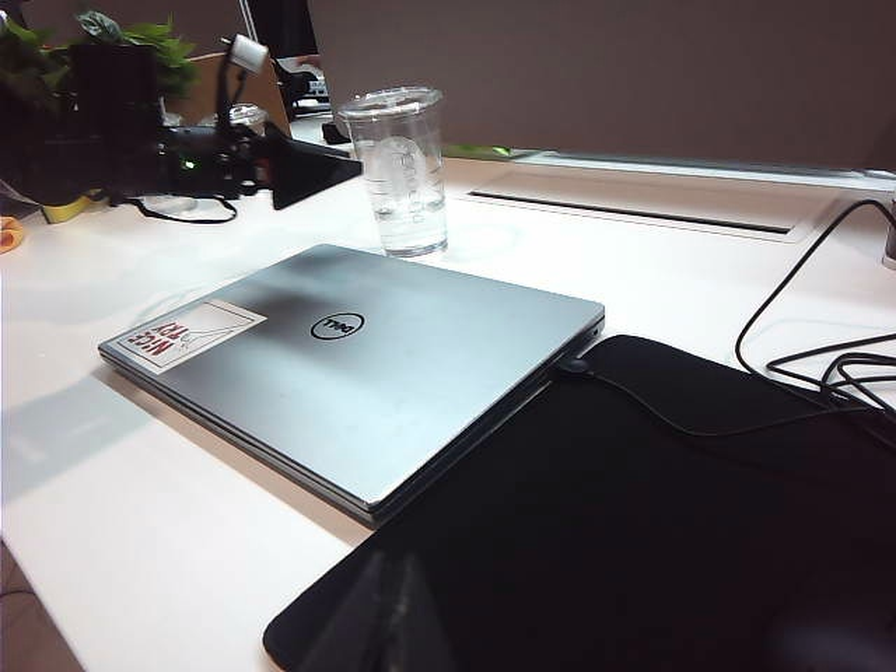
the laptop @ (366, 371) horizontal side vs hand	left
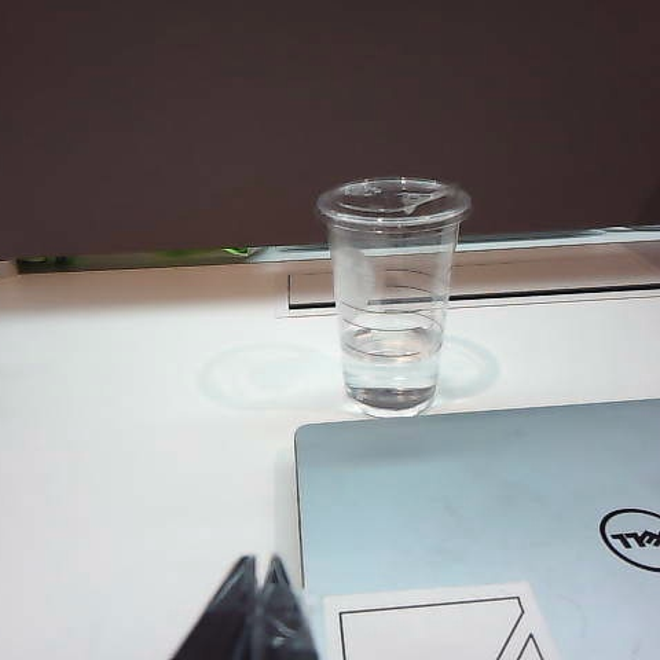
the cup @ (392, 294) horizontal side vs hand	right
